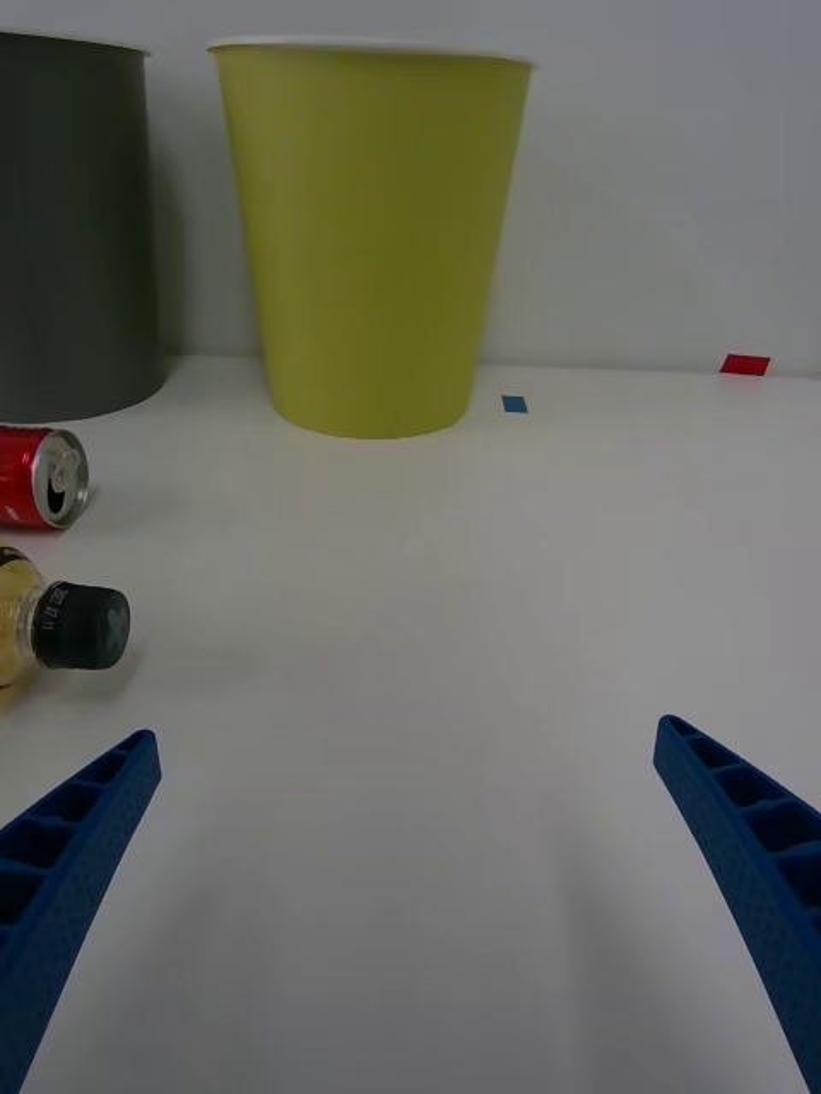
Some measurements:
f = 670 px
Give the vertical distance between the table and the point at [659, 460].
~0.0 centimeters
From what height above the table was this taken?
~19.7 centimeters
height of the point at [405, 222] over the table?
~14.4 centimeters
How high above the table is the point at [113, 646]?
~2.8 centimeters
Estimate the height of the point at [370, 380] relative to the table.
~4.4 centimeters
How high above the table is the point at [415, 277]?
~11.2 centimeters
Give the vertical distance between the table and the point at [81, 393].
~1.8 centimeters
